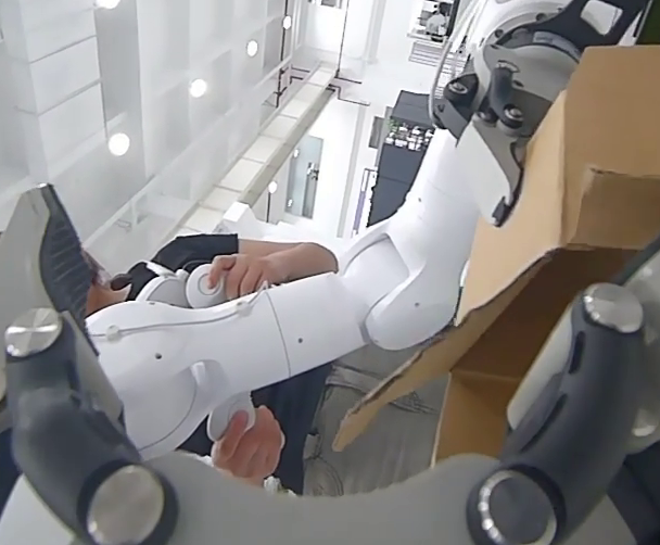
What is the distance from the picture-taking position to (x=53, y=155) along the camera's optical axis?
176.08 inches

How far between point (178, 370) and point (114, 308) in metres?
0.09

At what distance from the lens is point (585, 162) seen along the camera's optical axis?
151 millimetres

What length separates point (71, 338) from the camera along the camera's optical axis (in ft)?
0.28

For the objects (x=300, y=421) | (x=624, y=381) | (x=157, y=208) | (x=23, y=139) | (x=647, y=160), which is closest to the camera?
(x=624, y=381)

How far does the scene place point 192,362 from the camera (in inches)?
19.82

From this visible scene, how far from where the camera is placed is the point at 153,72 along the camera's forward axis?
5021 millimetres

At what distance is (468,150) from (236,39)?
20.792 ft

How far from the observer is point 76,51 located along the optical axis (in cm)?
421.0

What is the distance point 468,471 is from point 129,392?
463mm

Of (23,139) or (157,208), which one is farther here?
(157,208)

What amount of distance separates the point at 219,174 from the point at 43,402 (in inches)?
255.88

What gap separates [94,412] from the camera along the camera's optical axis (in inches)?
3.08

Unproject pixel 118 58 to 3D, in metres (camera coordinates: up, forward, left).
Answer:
(2.017, 4.653, 2.066)

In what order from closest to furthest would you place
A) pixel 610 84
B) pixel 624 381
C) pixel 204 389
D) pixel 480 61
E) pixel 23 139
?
pixel 624 381, pixel 610 84, pixel 480 61, pixel 204 389, pixel 23 139

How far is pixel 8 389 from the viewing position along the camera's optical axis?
7.9 cm

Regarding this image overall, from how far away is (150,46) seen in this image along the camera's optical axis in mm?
4851

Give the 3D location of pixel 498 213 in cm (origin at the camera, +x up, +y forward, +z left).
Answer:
(2.2, 19.2, -6.2)

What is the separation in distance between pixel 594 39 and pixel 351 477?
59.7 centimetres

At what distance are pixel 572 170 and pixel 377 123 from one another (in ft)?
20.17

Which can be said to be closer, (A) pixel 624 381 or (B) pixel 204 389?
(A) pixel 624 381

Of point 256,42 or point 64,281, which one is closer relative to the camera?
point 64,281

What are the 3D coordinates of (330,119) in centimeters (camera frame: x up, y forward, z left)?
(188.1, 623.9, 4.4)
